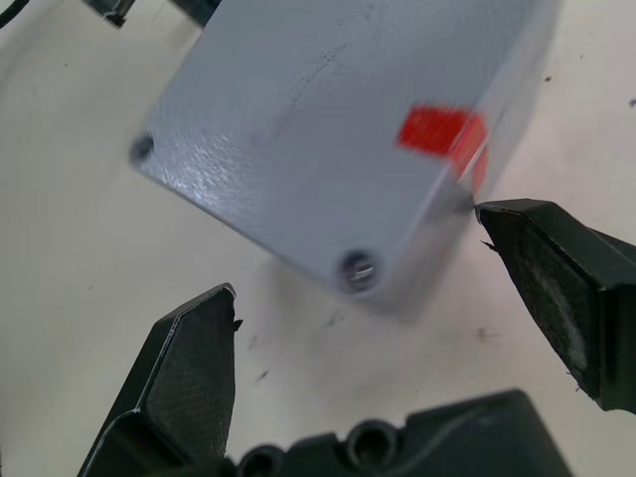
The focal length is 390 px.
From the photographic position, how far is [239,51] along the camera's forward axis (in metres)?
0.09

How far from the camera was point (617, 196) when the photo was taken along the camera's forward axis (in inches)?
4.18

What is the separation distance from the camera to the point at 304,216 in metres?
0.07

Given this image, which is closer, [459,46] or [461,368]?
[459,46]

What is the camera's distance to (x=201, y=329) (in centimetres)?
8.4

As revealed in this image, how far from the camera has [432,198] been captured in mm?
72

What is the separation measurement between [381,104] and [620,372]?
0.06 metres

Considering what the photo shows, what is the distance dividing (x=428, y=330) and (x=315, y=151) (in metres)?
0.06

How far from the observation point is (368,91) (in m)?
0.08

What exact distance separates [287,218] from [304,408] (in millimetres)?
61

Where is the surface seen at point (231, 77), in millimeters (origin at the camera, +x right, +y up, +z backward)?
(-19, 34, -84)

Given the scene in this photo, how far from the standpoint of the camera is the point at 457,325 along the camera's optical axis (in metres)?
0.10

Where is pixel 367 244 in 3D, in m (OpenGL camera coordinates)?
(0.009, -0.002, -0.072)

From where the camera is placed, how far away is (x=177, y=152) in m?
0.09

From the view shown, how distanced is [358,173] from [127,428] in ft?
0.20

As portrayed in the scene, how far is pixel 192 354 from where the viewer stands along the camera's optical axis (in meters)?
0.08

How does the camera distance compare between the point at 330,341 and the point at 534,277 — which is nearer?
the point at 534,277

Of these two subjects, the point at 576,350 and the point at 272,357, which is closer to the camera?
the point at 576,350

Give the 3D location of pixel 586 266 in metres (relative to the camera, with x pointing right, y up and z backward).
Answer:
(0.042, -0.005, -0.060)

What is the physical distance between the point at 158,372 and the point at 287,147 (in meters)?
0.05

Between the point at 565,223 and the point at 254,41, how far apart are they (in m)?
0.07
